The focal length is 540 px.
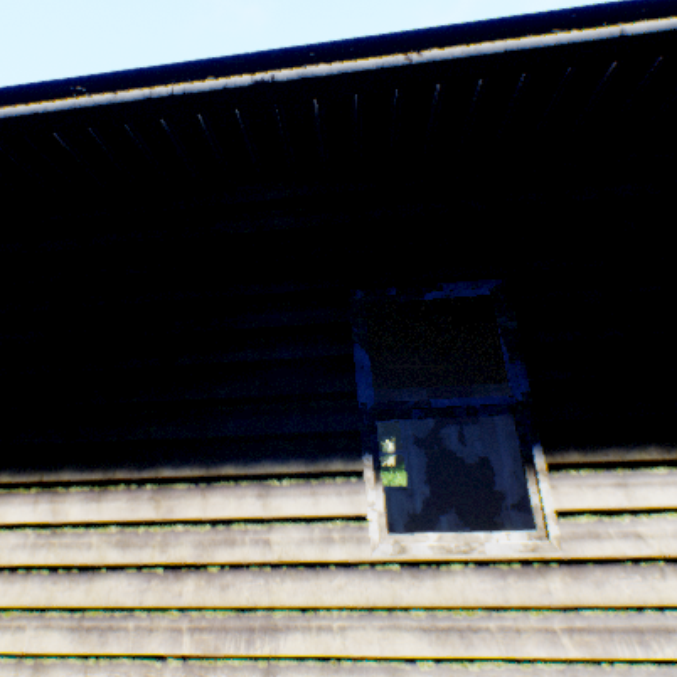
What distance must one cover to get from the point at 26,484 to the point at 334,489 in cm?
202

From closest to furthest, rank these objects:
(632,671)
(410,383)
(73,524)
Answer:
(632,671)
(73,524)
(410,383)

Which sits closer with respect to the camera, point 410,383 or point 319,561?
point 319,561

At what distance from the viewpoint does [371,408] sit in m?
3.51

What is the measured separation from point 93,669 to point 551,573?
2.64 metres

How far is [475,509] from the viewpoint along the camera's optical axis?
42.5 ft

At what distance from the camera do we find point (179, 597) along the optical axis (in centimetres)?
332

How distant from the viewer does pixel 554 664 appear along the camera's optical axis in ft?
10.6

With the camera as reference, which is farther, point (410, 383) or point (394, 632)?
point (410, 383)

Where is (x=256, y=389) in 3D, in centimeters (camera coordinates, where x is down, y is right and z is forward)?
(32, -56, 357)

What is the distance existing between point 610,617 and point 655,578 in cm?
32

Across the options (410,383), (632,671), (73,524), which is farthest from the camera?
(410,383)

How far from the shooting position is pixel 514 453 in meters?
13.2

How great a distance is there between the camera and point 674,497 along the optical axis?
3.37 meters

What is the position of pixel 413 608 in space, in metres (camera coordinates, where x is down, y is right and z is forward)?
(1.46, 0.38, 3.28)

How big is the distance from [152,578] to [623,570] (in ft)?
8.66

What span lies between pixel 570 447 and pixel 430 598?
3.85ft

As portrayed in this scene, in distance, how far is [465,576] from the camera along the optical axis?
3312 mm

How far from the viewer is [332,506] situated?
11.2 ft

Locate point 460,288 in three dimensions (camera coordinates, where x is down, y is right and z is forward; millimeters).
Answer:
(-350, 776, 3654)

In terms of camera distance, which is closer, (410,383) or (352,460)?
(352,460)

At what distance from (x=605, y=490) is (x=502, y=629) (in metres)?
0.94

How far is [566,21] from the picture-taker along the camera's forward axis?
8.57 ft
